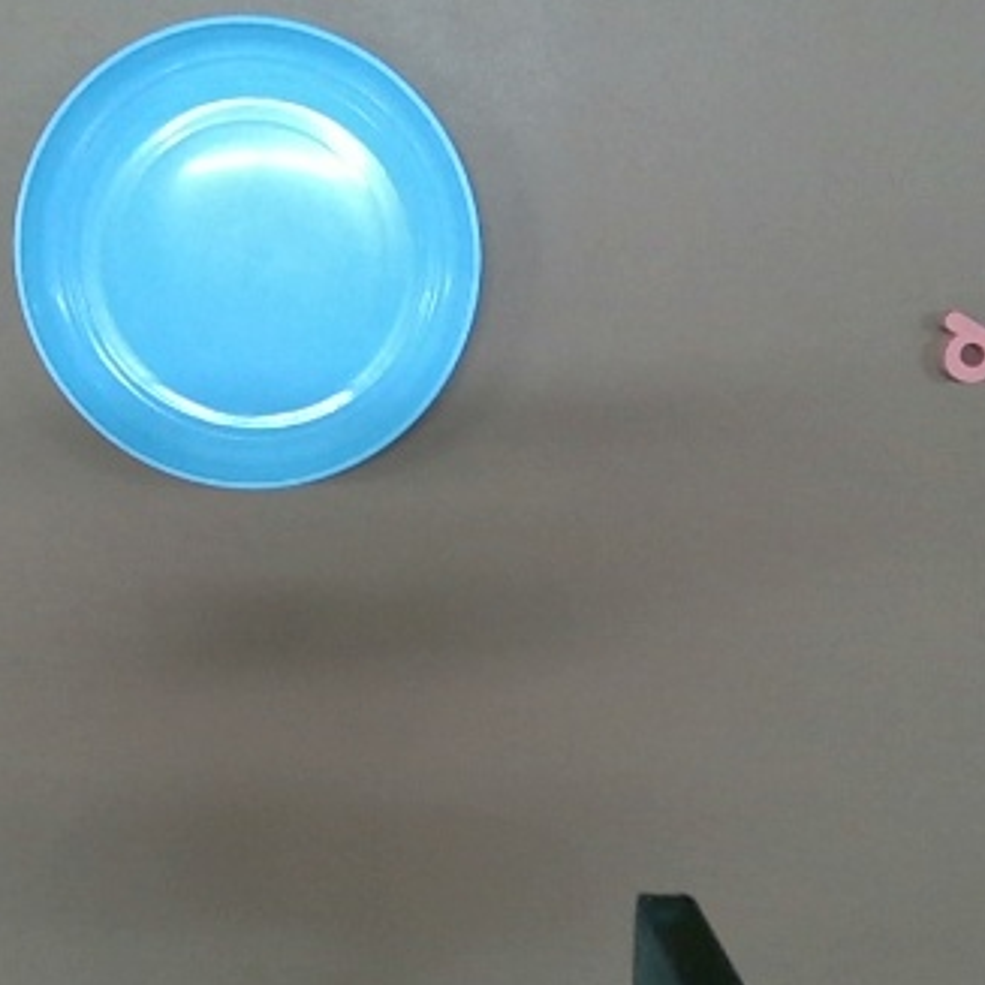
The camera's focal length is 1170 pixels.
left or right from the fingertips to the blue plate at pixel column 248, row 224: left
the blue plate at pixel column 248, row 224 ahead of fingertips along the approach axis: 0.361 meters
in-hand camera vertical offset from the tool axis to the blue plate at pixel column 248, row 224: up 0.143 meters
